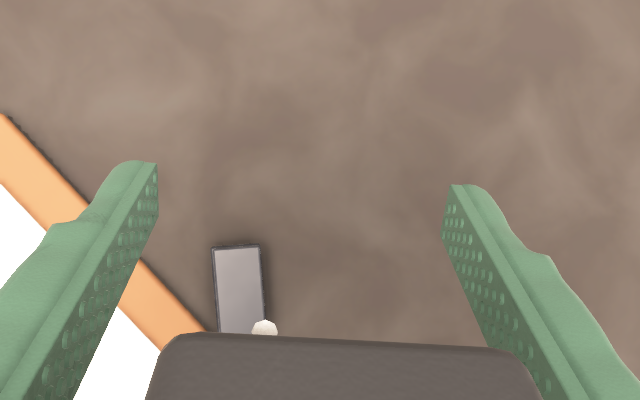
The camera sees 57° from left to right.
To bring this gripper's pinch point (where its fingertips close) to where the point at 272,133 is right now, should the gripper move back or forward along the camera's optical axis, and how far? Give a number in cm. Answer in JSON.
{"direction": "forward", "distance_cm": 9.0}

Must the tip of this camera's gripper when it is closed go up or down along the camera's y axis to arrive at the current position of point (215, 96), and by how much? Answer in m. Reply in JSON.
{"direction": "up", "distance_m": 0.044}

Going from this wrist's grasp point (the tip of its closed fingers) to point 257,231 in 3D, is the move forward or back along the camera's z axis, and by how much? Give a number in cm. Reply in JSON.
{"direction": "forward", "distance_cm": 9.3}

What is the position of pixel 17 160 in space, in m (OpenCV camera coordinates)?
(-0.127, -0.017, 0.249)

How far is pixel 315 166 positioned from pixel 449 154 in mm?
60

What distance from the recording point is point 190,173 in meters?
0.258

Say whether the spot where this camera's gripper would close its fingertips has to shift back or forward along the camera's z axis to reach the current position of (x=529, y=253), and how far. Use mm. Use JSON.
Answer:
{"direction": "back", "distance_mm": 36}

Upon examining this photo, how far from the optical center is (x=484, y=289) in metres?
0.132

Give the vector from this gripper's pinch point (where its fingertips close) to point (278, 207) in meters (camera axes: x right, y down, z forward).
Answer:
(-0.014, 0.003, 0.093)

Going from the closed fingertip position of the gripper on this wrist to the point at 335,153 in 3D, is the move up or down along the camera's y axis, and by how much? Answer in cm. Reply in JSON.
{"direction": "up", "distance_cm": 2.0}

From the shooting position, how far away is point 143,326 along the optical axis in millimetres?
258

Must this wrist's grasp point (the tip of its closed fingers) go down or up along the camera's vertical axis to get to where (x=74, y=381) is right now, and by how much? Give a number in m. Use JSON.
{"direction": "down", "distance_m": 0.031}

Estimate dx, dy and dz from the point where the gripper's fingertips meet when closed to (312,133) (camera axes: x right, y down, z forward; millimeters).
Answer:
(1, -29, 91)

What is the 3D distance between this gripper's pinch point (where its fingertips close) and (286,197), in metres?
0.093

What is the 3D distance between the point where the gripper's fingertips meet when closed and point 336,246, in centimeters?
9.9

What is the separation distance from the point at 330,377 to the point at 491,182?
0.234 m

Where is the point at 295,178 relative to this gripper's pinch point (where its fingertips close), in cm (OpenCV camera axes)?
(-0.6, -0.9, 9.2)

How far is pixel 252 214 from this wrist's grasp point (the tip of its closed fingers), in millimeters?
96

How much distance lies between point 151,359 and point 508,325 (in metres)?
0.183

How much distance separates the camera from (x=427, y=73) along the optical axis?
0.851 ft
